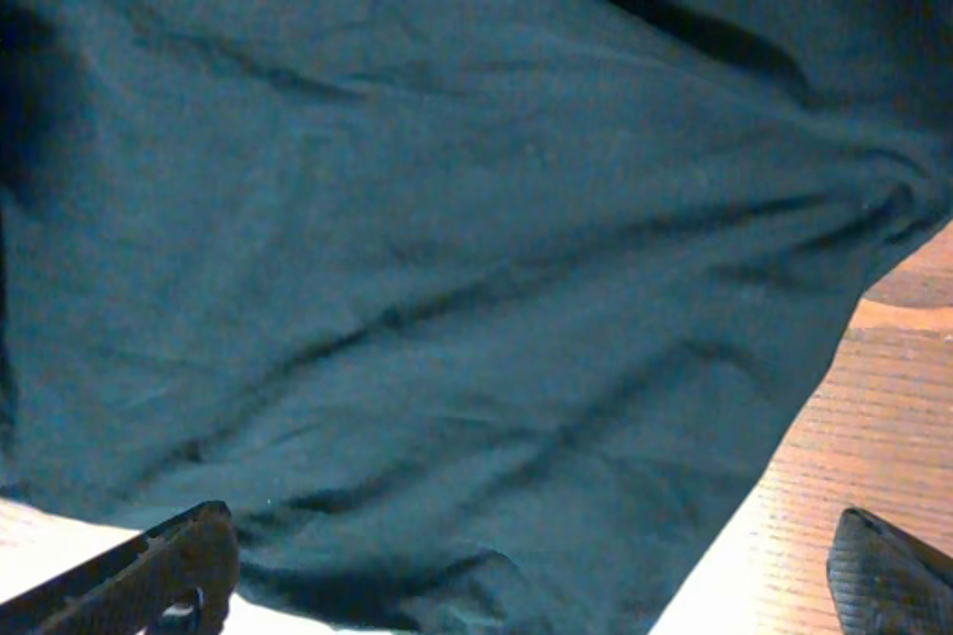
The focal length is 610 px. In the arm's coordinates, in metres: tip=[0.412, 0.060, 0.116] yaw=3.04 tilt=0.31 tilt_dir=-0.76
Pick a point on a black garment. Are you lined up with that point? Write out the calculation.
Black garment: pixel (429, 261)
Spot straight below the gripper: (621, 348)
Gap right in the image ≈ -0.072 m
Gap up in the image ≈ 0.028 m
Image right, in the arm's axes = (cos(yaw), sin(yaw)) = (cos(3.04), sin(3.04)) = (-0.995, 0.101)
Image up, in the arm's axes = (-sin(yaw), cos(yaw)) = (-0.101, -0.995)
Move = gap right × image right + gap up × image up = -0.072 × (-0.995, 0.101) + 0.028 × (-0.101, -0.995) = (0.069, -0.035) m
New position = tip + move = (0.412, 0.060) + (0.069, -0.035) = (0.481, 0.025) m
Distance to move = √(0.069² + (-0.035)²) = 0.077 m
Lined up (within 0.02 m)? 0.077 ≥ 0.02, so no
